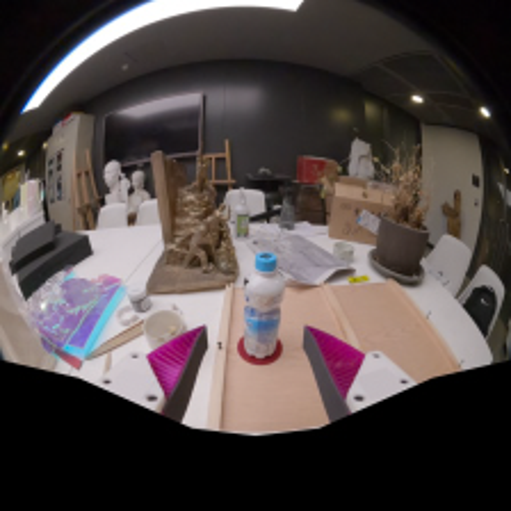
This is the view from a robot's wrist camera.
Hey, how wide's the bottle at pixel <265, 288>? Answer: 5.1 centimetres
need distance the bottle at pixel <265, 288> to the brown wooden sculpture at pixel <199, 254> Answer: 33.1 centimetres
